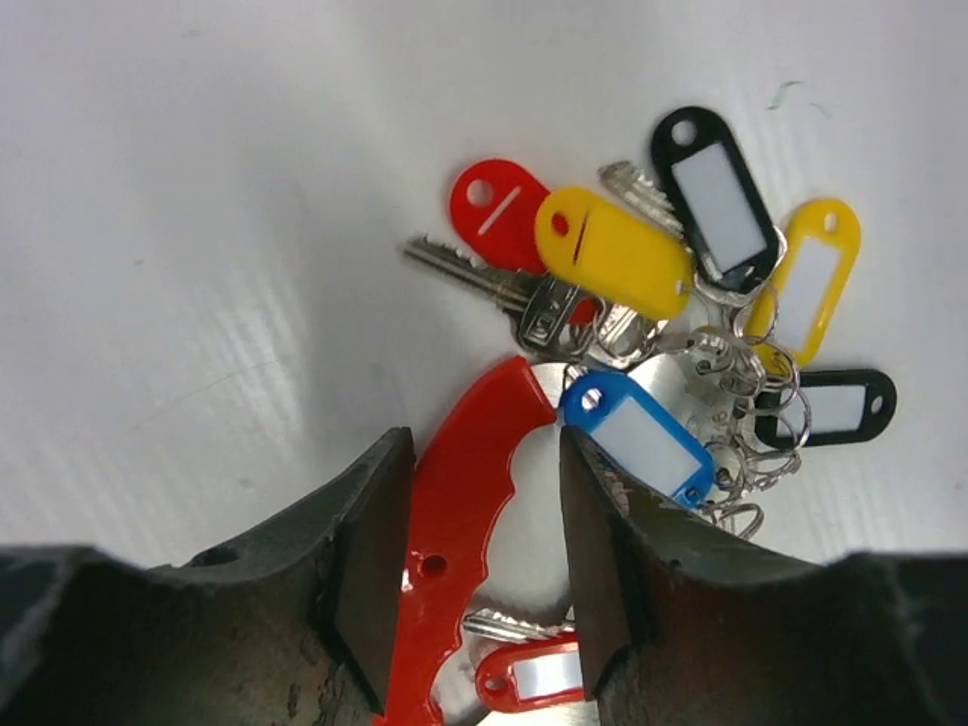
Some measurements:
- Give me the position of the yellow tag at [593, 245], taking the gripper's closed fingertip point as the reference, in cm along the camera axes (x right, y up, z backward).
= (2.6, 4.7, 0.7)
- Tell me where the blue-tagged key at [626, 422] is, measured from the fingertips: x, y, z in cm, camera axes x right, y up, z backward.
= (3.7, 0.4, -0.3)
